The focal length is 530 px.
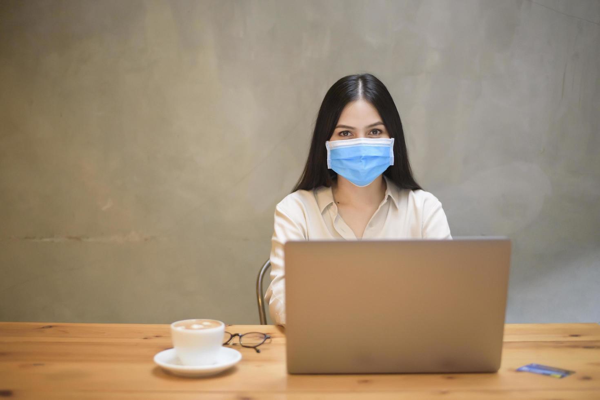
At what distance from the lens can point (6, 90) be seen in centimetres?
277

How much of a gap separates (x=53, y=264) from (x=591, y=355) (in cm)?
255

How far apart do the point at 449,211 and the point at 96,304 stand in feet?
6.29

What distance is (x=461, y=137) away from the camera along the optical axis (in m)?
2.70

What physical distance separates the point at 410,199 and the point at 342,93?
470 millimetres

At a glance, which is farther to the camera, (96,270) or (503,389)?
(96,270)

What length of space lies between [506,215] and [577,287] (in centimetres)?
52

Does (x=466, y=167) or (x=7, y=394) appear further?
(x=466, y=167)

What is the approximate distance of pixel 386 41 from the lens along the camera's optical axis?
269cm

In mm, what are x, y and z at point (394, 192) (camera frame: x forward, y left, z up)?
(1989, -355, 30)

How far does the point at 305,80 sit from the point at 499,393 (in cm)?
208

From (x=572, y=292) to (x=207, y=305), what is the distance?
1891mm

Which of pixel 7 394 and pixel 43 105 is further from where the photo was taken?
pixel 43 105

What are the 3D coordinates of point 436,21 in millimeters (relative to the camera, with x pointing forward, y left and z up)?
(2678, -693, 904)

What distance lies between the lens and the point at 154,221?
2.77m

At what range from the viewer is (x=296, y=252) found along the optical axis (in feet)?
2.95

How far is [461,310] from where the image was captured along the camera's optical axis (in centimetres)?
91

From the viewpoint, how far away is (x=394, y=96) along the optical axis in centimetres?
270

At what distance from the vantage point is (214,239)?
9.09 ft

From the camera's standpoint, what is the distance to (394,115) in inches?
74.4

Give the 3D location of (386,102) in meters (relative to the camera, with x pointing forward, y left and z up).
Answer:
(1.89, -0.31, 0.35)
